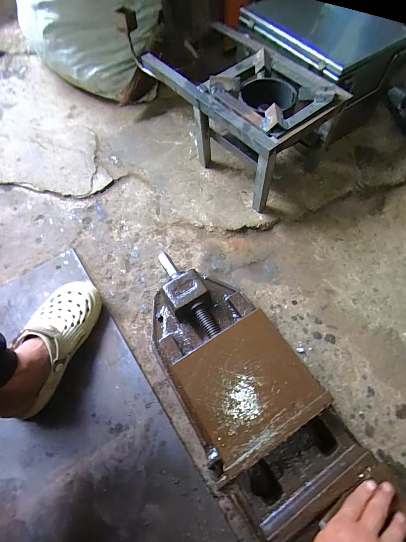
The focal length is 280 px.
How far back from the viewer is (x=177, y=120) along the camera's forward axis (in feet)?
2.845

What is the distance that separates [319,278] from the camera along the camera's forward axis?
63.2 centimetres

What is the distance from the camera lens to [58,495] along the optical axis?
1.528ft

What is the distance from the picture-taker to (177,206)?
730mm

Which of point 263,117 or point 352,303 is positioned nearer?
point 263,117

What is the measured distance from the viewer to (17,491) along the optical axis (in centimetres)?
47.2

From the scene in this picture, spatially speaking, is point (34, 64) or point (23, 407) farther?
point (34, 64)

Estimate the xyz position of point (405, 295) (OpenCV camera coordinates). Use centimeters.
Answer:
(44.4, 5.3, 60.8)

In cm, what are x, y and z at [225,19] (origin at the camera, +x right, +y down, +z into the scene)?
(7.6, -85.8, 94.7)

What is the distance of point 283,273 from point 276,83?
1.450ft

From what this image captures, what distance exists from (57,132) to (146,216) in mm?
490

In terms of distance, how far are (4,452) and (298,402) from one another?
52.2 centimetres

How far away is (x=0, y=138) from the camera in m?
0.953

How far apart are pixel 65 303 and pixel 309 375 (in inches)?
18.72

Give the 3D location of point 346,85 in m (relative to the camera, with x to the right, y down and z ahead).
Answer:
(0.321, -0.413, 0.620)

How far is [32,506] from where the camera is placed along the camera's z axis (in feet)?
1.516

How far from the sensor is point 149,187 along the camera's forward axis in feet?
2.558

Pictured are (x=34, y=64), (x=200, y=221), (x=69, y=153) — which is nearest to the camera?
(x=200, y=221)

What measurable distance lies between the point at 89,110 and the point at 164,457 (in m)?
1.054

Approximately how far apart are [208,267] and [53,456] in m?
0.466

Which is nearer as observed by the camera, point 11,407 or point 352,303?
point 11,407

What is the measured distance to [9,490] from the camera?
473 millimetres

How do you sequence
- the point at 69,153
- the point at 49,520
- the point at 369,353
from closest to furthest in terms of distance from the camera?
1. the point at 49,520
2. the point at 369,353
3. the point at 69,153
